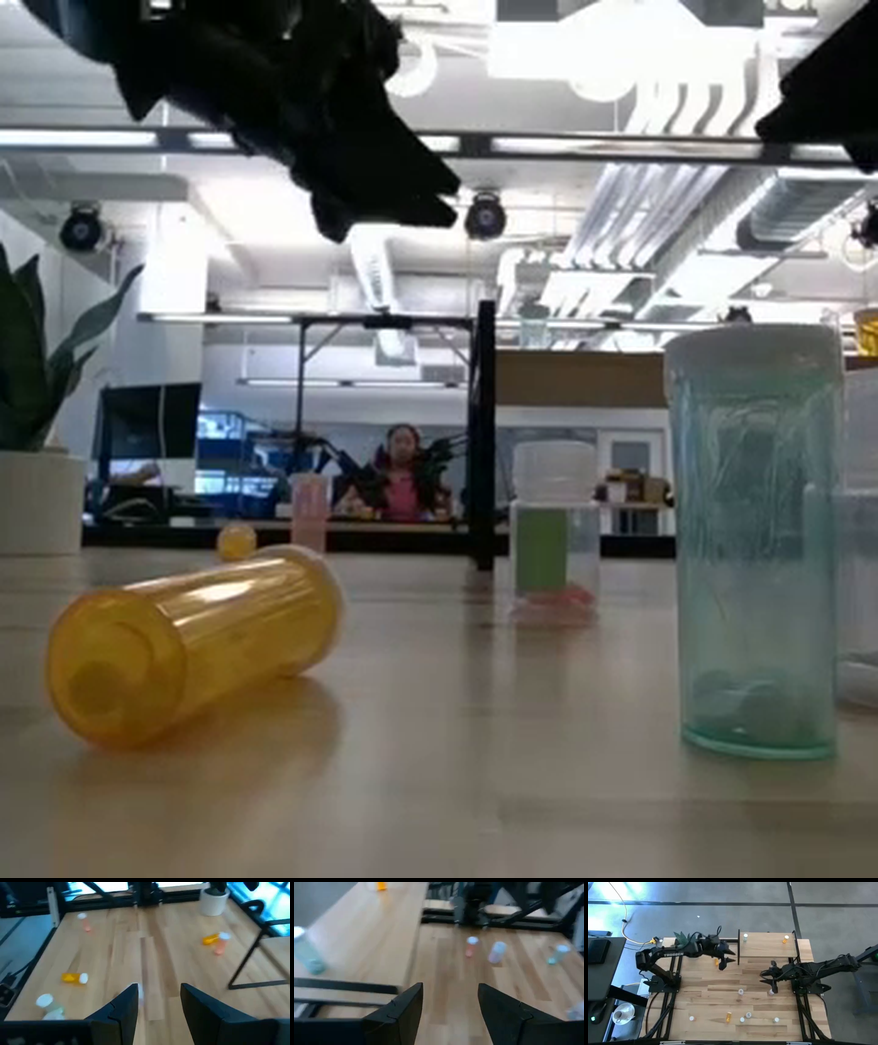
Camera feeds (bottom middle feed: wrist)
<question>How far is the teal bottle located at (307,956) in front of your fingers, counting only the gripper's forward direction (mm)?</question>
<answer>74 mm</answer>
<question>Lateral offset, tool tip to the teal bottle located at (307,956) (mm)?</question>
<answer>left by 174 mm</answer>
